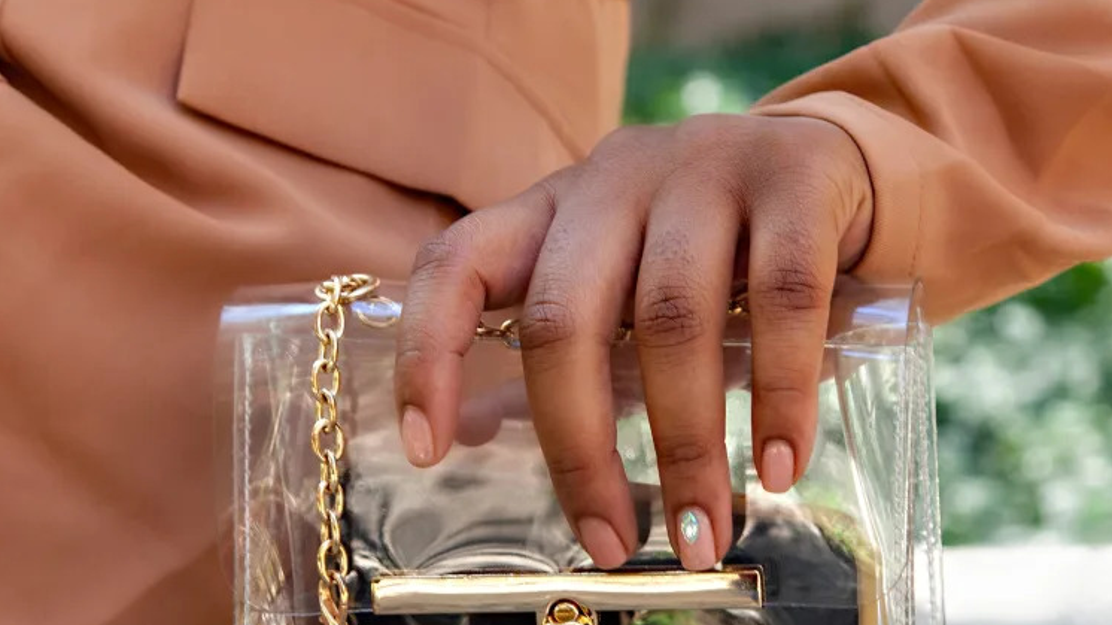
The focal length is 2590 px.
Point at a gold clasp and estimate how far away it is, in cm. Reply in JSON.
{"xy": [570, 600], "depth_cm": 69.4}
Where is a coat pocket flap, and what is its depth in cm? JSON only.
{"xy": [361, 78], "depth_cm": 79.4}
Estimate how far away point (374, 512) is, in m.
0.70
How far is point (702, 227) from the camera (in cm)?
67.3
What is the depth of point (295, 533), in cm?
71.3
